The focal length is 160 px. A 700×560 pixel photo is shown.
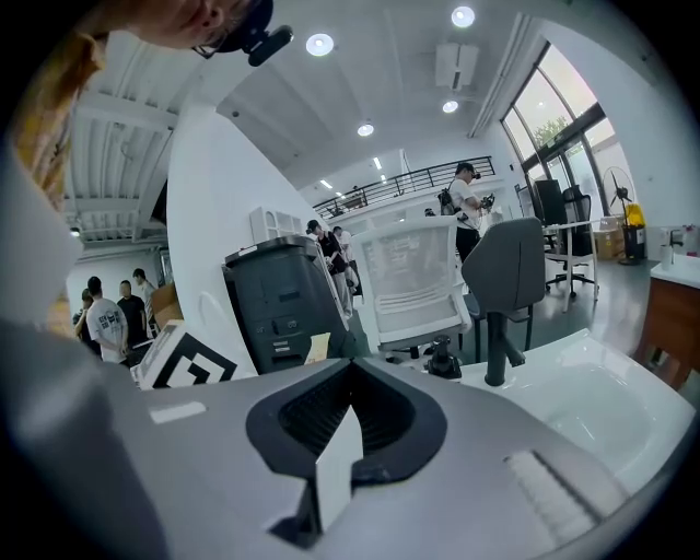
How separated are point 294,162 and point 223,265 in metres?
5.912

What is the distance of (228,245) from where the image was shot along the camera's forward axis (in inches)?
63.80

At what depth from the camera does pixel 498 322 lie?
24.1 centimetres

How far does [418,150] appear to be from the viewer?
14.767 feet

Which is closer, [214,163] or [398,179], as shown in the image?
[214,163]

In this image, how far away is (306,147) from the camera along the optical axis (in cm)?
454.9

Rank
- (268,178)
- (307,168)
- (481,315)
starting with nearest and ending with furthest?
(481,315)
(268,178)
(307,168)

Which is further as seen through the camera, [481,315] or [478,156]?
[478,156]

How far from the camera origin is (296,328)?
0.865m

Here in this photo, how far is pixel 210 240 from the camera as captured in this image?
0.801 m

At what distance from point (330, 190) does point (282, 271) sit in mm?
5929

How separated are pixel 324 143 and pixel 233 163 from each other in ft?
12.938

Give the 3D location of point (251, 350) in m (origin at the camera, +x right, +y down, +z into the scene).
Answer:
(-0.639, 0.473, 0.908)

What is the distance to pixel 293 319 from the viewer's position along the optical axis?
0.863m

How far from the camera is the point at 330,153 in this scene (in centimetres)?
482.4

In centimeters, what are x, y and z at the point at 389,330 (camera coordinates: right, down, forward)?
(17.0, 23.6, 68.7)

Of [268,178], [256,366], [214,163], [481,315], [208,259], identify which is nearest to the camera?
[481,315]

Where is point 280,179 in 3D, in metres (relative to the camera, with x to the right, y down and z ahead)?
(-1.468, -2.027, 2.994)

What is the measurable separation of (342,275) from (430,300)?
1738 millimetres

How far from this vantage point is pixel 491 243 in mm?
513

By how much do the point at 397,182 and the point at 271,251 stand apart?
5619 mm

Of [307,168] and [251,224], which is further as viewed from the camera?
[307,168]

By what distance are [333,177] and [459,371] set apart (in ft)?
21.340
